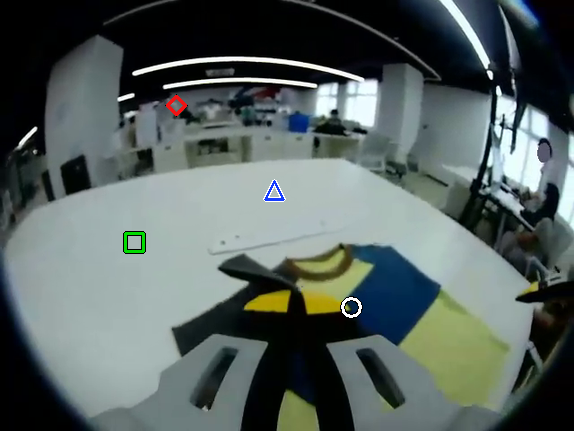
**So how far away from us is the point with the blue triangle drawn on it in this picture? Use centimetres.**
60.2cm.

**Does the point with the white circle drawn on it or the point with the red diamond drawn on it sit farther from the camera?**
The point with the red diamond drawn on it, I'd say.

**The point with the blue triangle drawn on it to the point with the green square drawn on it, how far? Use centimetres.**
Roughly 43.6cm.

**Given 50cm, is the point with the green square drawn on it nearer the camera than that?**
yep

